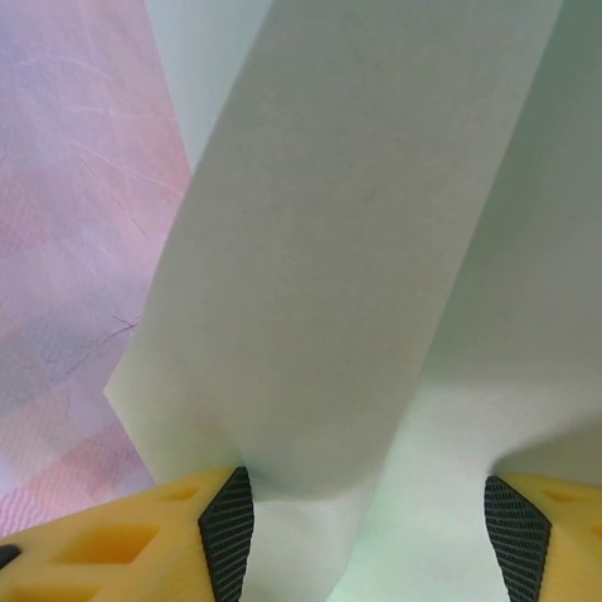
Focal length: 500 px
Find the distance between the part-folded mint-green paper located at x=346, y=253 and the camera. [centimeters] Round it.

about 7 centimetres

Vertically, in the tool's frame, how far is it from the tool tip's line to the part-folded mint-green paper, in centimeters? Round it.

up by 5 centimetres

